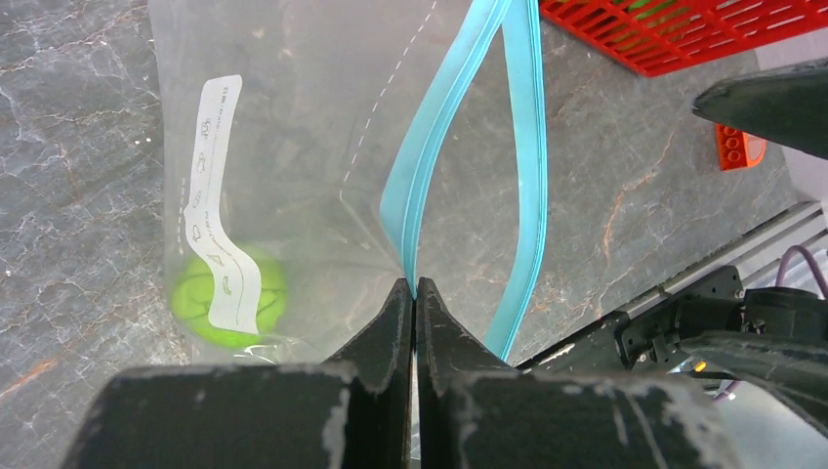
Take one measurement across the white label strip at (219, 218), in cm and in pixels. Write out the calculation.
Physical size: about 18.9 cm
Opposite edges: (206, 82), (230, 330)
Size in pixels = sqrt((230 - 206)^2 + (330 - 82)^2) = 249 px
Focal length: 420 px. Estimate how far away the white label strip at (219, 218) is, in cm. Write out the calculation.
Distance = focal length * physical size / size in pixels = 420 * 18.9 / 249 = 31.9 cm
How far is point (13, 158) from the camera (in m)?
0.277
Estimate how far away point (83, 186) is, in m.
0.289
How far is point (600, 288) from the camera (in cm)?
44.5
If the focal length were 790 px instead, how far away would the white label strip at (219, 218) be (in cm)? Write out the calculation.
Distance = focal length * physical size / size in pixels = 790 * 18.9 / 249 = 60.0 cm
